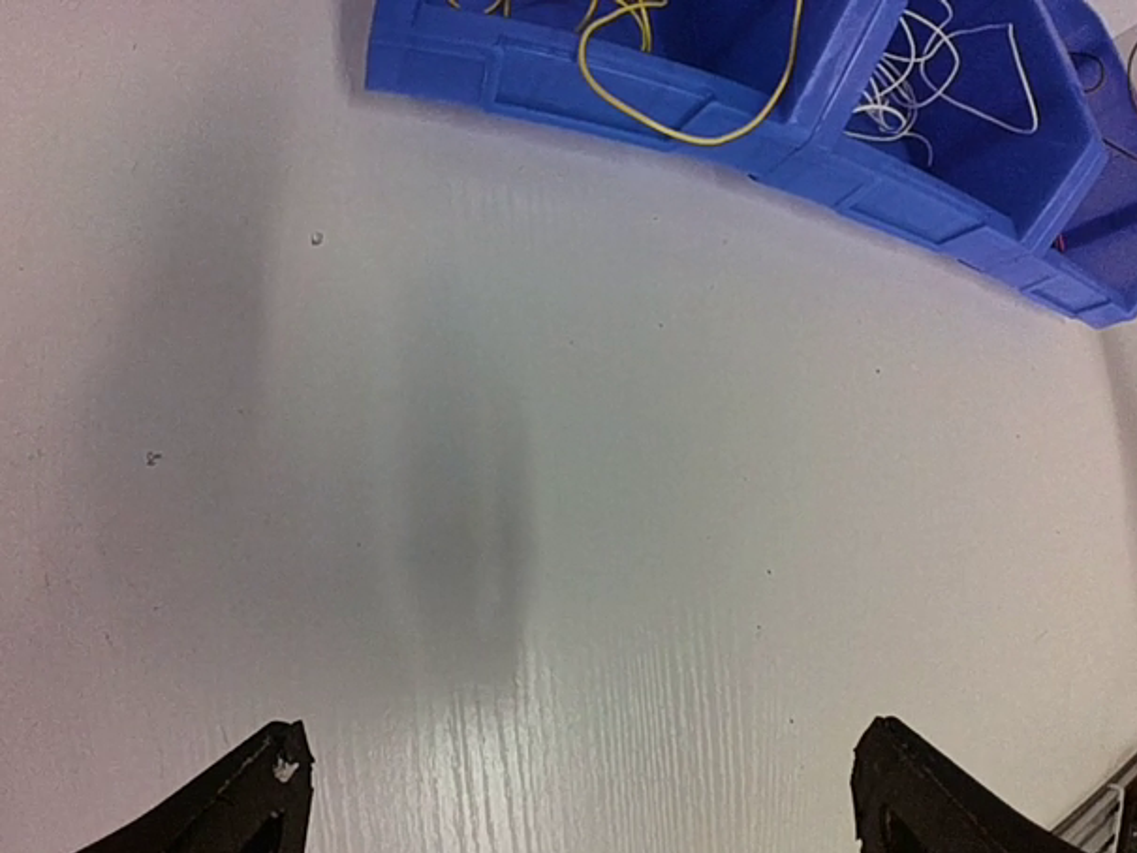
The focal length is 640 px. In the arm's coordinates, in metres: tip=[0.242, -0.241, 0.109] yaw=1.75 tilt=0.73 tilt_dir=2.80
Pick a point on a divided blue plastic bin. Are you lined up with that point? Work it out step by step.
Divided blue plastic bin: at (1004, 196)
Where the gripper would land if lowered straight down: (445, 666)
Offset right in the image ≈ 0.245 m
Offset up in the image ≈ 0.203 m
Image right, in the arm's axes = (cos(yaw), sin(yaw)) = (cos(1.75), sin(1.75)) = (-0.178, 0.984)
Image up, in the arm's axes = (-sin(yaw), cos(yaw)) = (-0.984, -0.178)
Move = offset right × image right + offset up × image up = 0.245 × (-0.178, 0.984) + 0.203 × (-0.984, -0.178) = (-0.243, 0.205) m
Target = tip + move = (0.242, -0.241) + (-0.243, 0.205) = (-0.001, -0.036) m
Distance to move = √((-0.243)² + 0.205²) = 0.318 m
Lined up (within 0.02 m)? 0.318 ≥ 0.02, so no
